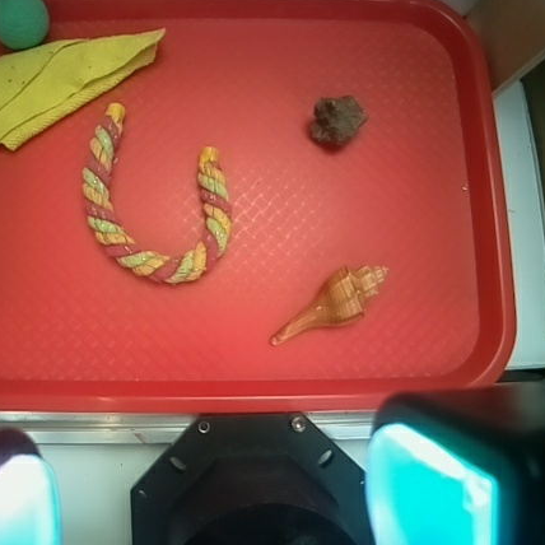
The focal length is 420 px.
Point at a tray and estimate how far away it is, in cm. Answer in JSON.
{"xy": [213, 387], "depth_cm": 27.0}
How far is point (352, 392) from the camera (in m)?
0.267
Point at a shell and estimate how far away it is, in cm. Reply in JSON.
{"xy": [335, 302], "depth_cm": 26.0}
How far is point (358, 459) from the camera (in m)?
0.276
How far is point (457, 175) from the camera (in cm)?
29.3
